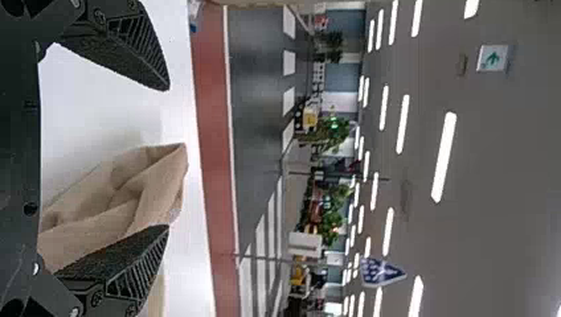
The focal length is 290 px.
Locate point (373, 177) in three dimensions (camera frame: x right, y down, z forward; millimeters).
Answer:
(3042, 670, 9363)

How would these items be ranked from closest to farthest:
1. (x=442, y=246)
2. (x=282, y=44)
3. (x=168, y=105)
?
(x=168, y=105) < (x=442, y=246) < (x=282, y=44)

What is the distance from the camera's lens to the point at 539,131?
221.2 cm

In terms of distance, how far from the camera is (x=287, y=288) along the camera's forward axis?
8476 mm

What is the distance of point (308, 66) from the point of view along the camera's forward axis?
12.298 m

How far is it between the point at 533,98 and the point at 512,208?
0.938 metres

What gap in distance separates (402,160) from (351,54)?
30.493ft

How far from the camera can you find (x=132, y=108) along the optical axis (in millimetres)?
427

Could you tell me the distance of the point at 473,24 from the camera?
3352mm

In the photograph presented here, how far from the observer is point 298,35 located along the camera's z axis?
8.598 meters

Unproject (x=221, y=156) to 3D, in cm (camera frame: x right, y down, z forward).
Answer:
(-63.2, -0.8, 307.6)

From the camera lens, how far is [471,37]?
336.0cm

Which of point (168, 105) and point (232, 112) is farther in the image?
point (232, 112)

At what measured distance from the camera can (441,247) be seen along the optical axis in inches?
154.78

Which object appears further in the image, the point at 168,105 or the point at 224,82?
the point at 224,82

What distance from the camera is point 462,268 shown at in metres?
3.311

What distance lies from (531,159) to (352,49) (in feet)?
41.706

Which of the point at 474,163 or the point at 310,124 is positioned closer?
the point at 474,163

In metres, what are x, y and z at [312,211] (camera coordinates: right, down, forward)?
(1.304, 2.221, 11.610)

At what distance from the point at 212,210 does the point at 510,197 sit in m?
2.765

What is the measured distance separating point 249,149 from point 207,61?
5.699 feet

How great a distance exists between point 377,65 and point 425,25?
195.81 inches

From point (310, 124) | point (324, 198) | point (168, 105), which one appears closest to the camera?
point (168, 105)
